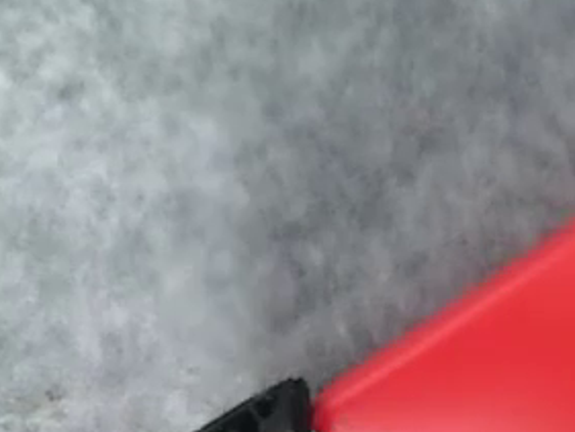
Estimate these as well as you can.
(1) between point (524, 408) and point (84, 412) which is further from camera
Solution: Probably point (84, 412).
(2) For the log: distance between point (400, 316) and point (524, 408)?
Solution: It comes to 2.0 cm.
(3) Find the distance between point (168, 297) and the camera.
Solution: I'd say 12.4 cm.
(4) Q: distance between point (168, 297) and point (84, 412)?
Solution: I get 2.1 cm.
(5) distance from camera to point (121, 146)?
Solution: That's 12.1 cm.
